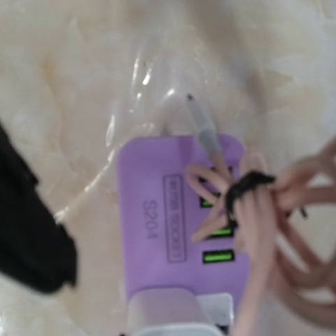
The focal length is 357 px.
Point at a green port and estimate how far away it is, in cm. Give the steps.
Location: (216, 257)
Endpoints: (202, 257), (234, 255)
Size in pixels = √((234 - 202)² + (257 - 255)²) = 32 px
Real size ≈ 1.2 cm
Depth = focal length × real size / size in pixels = 357 × 1.2 / 32 = 13.4 cm
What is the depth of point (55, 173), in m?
0.154
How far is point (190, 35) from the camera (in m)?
0.155
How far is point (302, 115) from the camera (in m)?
0.163
